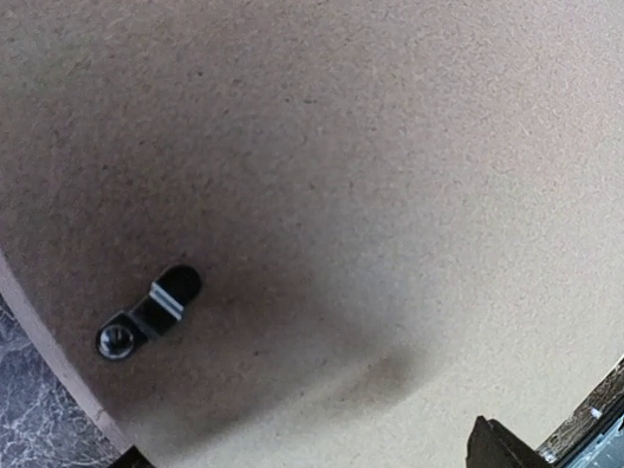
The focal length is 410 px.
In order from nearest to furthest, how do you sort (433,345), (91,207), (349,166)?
1. (91,207)
2. (349,166)
3. (433,345)

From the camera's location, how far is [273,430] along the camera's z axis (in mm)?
106

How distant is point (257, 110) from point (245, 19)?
19 millimetres

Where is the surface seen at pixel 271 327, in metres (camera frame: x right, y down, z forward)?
(-0.010, 0.023, 0.097)

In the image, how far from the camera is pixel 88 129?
0.07 metres

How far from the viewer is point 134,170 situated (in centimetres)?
7.4

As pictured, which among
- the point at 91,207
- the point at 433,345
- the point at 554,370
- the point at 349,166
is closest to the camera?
the point at 91,207

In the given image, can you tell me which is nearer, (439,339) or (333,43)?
(333,43)

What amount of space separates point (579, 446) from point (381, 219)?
1.381 feet

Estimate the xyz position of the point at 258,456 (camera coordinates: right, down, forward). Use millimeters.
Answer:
(-16, 65, 106)

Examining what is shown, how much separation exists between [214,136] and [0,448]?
12.7 centimetres

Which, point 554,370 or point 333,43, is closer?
point 333,43

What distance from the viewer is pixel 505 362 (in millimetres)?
148

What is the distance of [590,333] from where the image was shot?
0.19 meters

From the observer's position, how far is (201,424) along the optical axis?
0.312 feet

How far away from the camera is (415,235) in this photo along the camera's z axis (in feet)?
0.36

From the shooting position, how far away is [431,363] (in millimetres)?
127

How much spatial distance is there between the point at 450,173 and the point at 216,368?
0.264ft

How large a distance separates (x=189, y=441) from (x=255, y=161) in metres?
0.07

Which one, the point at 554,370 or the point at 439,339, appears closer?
the point at 439,339

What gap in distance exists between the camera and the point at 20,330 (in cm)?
8.9

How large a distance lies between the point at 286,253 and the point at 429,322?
0.06 meters

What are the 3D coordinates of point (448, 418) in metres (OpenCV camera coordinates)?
(0.053, 0.072, 0.141)
